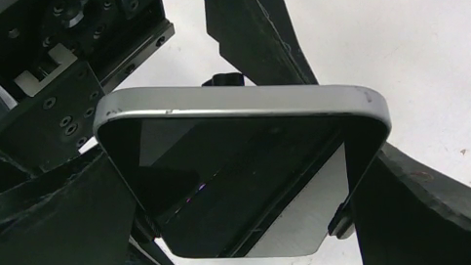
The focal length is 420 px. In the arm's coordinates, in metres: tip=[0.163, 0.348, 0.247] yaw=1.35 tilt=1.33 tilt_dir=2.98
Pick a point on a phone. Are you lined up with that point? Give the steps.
Phone: pixel (242, 159)
Spot straight below the gripper: (305, 214)
Error right in the picture ≈ 0.011 m, ignoring height (the point only appears left of the landing spot because of the viewpoint)
Error up in the picture ≈ -0.020 m, ignoring height (the point only appears above the landing spot because of the viewpoint)
Picture right, in the arm's axes = (cos(yaw), sin(yaw)) = (cos(1.35), sin(1.35)) = (0.219, 0.976)
Picture up, in the arm's axes = (-sin(yaw), cos(yaw)) = (-0.976, 0.219)
Move = error right × picture right + error up × picture up = 0.011 × (0.219, 0.976) + (-0.020) × (-0.976, 0.219) = (0.022, 0.006) m
Target = tip + move = (0.163, 0.348) + (0.022, 0.006) = (0.185, 0.354) m
Length of the move = √(0.022² + 0.006²) = 0.023 m
Lined up (within 0.02 m)? 0.023 ≥ 0.02, so no
